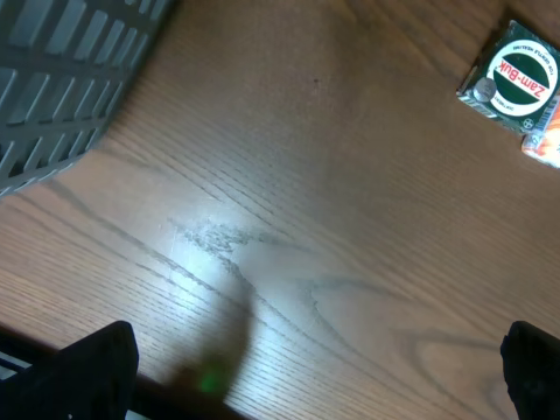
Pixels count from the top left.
From the image, the width of the teal packet at column 512, row 86 is estimated at 69 mm.
The range from the camera to the teal packet at column 512, row 86 is 289 mm.
